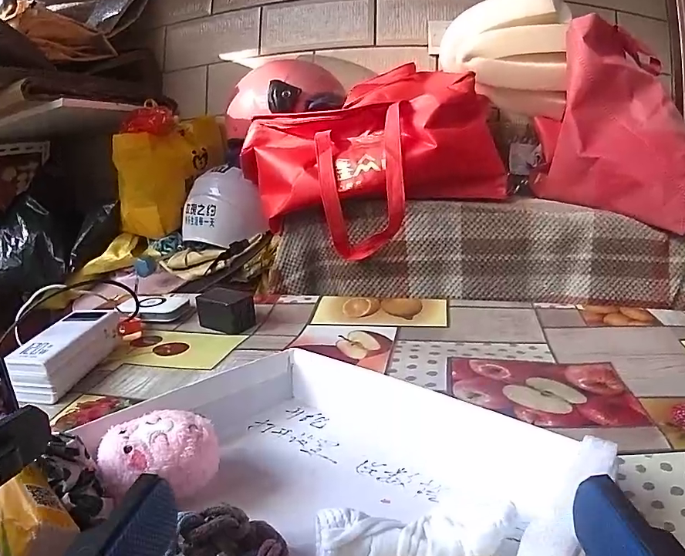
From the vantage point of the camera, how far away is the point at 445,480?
0.796ft

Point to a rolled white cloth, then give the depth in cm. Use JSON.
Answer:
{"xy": [412, 543], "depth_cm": 16.2}

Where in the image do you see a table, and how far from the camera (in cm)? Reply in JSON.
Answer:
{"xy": [649, 348], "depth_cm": 41.2}

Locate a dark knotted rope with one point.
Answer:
[225, 543]

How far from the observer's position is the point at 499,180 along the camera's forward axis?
694 mm

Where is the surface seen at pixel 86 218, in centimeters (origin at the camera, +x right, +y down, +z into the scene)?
(-54.4, -14.0, 90.8)

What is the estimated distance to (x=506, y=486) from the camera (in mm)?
216

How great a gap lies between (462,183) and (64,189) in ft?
2.881

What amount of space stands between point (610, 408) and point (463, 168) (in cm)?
44.3

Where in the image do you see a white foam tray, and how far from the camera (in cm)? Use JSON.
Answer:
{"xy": [441, 410], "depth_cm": 24.7}

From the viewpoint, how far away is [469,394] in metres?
0.355

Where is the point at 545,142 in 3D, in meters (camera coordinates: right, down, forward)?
(0.338, -0.240, 0.735)

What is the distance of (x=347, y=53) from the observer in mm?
986

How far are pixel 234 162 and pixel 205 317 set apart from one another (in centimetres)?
43.4

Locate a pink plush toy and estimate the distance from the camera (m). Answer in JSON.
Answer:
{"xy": [156, 449], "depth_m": 0.222}

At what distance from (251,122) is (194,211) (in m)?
0.198

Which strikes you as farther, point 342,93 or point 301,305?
point 342,93

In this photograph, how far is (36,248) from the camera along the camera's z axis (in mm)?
851

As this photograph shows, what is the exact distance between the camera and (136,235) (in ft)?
3.067

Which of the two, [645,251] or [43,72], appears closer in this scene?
[645,251]

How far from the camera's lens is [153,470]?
214mm

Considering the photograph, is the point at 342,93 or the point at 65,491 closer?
the point at 65,491
